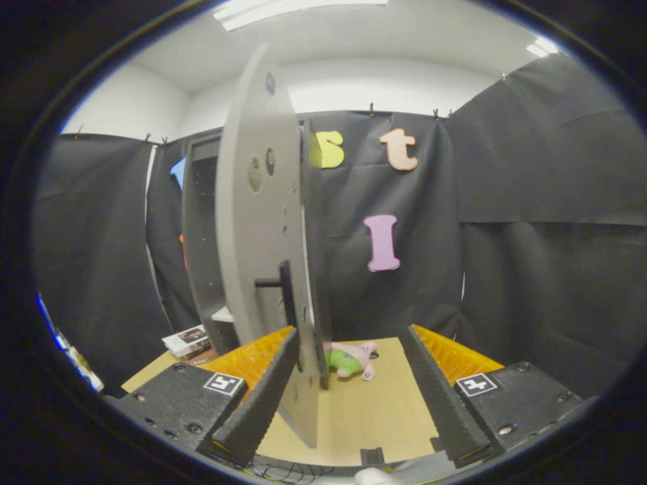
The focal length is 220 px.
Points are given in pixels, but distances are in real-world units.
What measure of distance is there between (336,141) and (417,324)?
1241 mm

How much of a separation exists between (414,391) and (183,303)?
4.220 ft

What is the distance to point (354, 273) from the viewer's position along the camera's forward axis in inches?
42.23

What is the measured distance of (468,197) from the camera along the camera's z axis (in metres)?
0.87

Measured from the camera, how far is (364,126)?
1.02m

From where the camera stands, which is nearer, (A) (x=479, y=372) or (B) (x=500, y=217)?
(A) (x=479, y=372)

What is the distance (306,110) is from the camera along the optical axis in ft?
3.46

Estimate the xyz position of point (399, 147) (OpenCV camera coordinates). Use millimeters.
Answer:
(382, -575, 987)

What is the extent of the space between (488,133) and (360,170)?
68.0 cm

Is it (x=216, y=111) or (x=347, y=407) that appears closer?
(x=347, y=407)

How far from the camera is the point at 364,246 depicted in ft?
3.47

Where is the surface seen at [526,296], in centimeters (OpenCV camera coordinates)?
(77.0, 23.8, 52.7)

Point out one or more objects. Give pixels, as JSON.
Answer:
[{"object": "black handle", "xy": [279, 283]}, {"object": "grey shoe cabinet door", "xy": [259, 202]}]

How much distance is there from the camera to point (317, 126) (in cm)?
104.3

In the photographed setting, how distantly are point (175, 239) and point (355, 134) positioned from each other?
121.6 cm

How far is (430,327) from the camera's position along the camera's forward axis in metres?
1.05

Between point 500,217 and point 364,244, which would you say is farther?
point 364,244

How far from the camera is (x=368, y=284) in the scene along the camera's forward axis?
1.07 metres
